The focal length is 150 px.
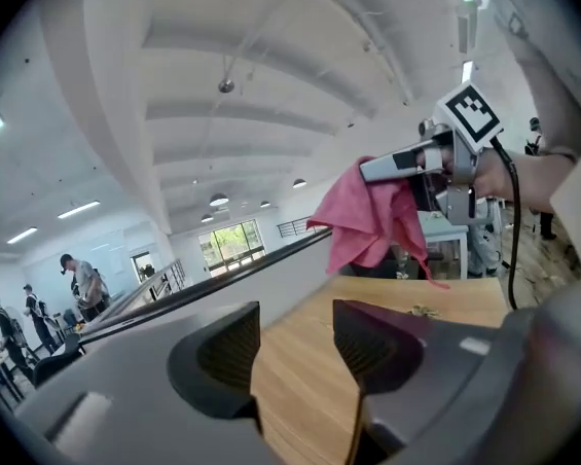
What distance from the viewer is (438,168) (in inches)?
4.52

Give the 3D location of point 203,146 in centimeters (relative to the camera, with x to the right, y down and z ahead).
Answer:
(-230.5, -222.6, 347.4)

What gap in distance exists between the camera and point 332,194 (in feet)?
0.644

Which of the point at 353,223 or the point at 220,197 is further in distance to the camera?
the point at 220,197

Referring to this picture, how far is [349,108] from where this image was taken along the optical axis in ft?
11.811

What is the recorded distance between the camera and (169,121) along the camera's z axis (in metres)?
2.264

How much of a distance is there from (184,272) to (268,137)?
5.886 meters

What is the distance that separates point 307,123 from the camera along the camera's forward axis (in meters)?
4.089

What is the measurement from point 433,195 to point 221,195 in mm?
4321

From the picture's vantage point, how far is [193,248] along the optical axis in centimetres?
581.4

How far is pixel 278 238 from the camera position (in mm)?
6872

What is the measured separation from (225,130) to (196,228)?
4.153 m

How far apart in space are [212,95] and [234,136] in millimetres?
1560

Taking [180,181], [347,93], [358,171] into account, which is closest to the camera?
[358,171]

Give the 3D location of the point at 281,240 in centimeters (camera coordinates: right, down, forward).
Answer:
(-41.8, 34.6, 692.7)

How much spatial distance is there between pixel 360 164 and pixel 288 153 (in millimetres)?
6024

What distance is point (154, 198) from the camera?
9.819 feet

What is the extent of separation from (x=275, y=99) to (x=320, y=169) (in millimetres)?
3496

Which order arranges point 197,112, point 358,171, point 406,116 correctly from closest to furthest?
point 358,171
point 197,112
point 406,116

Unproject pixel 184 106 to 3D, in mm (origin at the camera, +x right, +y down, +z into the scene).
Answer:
(-2034, -2356, 2121)

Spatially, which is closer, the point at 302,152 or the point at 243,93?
the point at 243,93

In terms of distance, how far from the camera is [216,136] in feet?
11.189

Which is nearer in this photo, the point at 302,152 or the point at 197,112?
the point at 197,112
